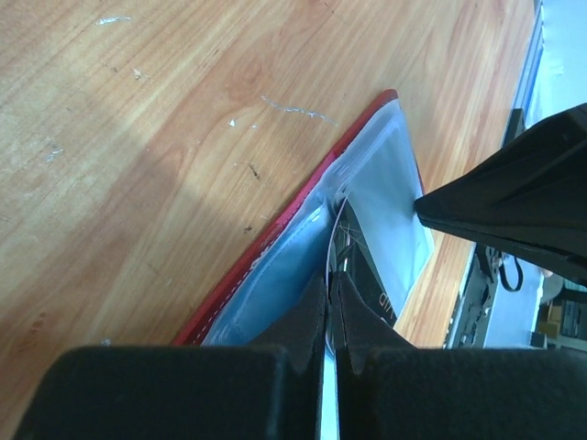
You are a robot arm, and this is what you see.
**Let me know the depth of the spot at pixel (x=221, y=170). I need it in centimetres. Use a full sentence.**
From where the picture was taken, the spot at pixel (x=221, y=170) is about 12 centimetres away.

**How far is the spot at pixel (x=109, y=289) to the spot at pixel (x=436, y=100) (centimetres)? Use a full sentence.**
The Euclidean distance from the spot at pixel (x=109, y=289) to the spot at pixel (x=436, y=100) measures 22 centimetres.

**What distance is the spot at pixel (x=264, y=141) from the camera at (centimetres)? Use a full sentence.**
The camera sees the spot at pixel (x=264, y=141) at a depth of 13 centimetres.

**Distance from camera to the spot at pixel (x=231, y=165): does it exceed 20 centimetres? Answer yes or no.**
No

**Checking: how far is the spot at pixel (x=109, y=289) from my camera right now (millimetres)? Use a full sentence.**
The spot at pixel (x=109, y=289) has a depth from the camera of 98 millimetres.

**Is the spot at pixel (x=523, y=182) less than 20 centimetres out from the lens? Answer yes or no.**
Yes

